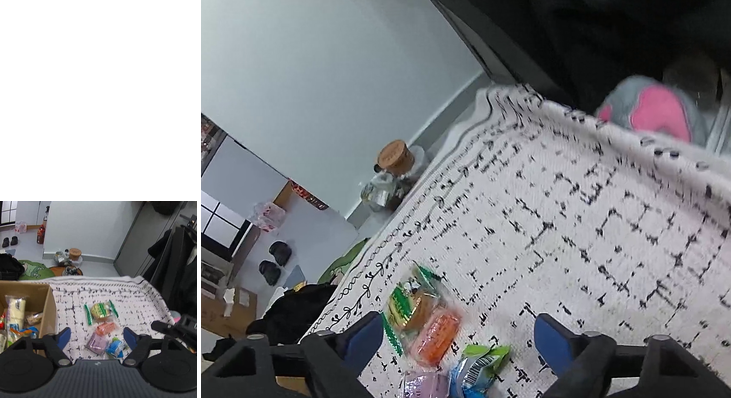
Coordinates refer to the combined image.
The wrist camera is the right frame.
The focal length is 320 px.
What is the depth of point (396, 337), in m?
0.300
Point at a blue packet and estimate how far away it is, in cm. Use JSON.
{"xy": [478, 371], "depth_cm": 21.7}
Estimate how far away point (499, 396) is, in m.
0.221
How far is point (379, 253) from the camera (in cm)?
38.3
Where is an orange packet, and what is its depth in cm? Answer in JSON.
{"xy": [438, 337], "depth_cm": 26.7}
